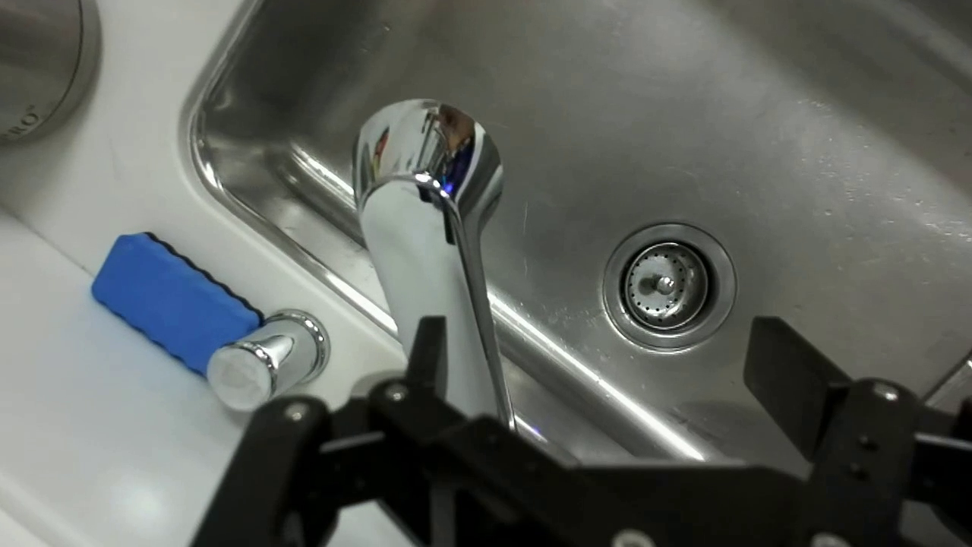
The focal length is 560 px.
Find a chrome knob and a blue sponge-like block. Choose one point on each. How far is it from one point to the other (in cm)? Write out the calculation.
Chrome knob: at (275, 359), depth: about 33.9 cm
Blue sponge-like block: at (149, 286), depth: about 38.2 cm
Offset in the image plane: about 11.1 cm
Depth offset = 38.2 - 33.9 = 4.3 cm
Distance = sqrt(offset in the image plane^2 + depth offset^2) = sqrt(11.1^2 + 4.3^2) = 11.9 cm
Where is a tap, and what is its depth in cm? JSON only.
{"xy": [427, 169], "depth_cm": 19.1}
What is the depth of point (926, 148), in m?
0.449
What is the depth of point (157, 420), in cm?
33.3
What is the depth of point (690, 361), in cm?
51.1
